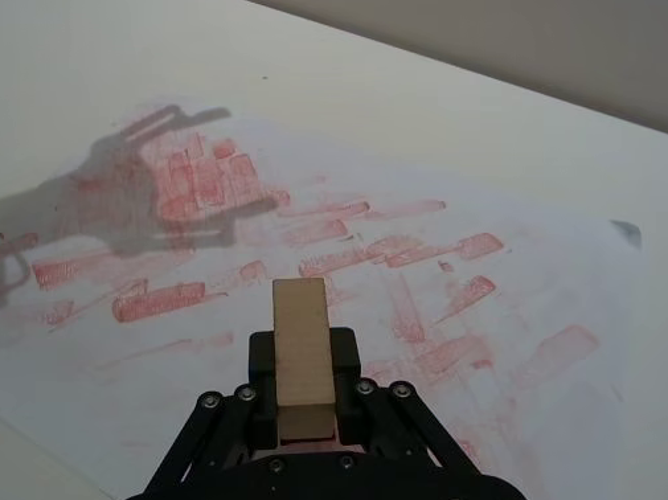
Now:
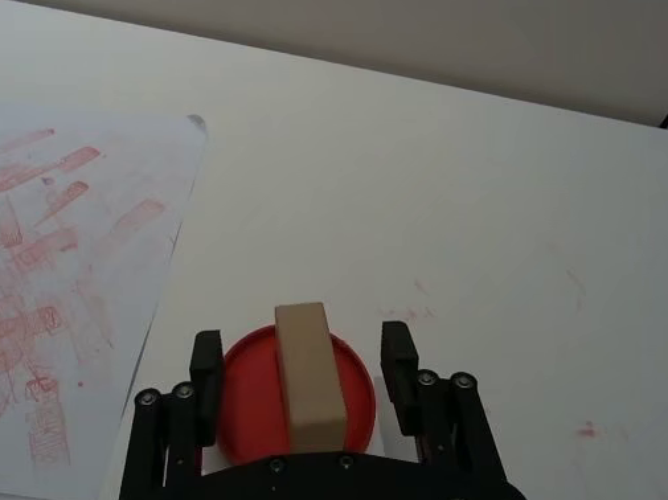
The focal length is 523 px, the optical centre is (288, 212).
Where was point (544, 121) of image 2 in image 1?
out of view
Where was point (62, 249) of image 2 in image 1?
[474, 364]
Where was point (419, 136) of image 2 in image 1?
out of view
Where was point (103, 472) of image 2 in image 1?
out of view
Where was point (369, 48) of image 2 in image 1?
out of view
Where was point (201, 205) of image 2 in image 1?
[648, 352]
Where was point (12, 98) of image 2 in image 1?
[397, 156]
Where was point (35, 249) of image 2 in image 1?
[440, 354]
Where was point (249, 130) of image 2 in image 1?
out of view
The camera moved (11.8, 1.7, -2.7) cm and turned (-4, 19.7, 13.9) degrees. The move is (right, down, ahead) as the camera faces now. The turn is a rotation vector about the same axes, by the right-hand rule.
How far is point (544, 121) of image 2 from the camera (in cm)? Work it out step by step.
In image 1: out of view, so can't triangulate
Depth by eye ≈ 31.9 cm
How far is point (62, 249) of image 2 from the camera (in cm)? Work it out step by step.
In image 1: (474, 364)
Lens distortion: small
With the camera's turn undone = (474, 364) rotated by (4, -19.7, -13.9) degrees = (311, 292)
Shift in x = 311 - 62 = 249 px
Pixels from centre = 311 - 288 = 23 px
Depth = (focal length × move right - pixels from centre × move ahead) / shift = (523 × 11.8 - 23 × (-2.7)) / 249 = (6171.4 - (-62.1)) / 249 = 6233.5 / 249 = 25.0 cm
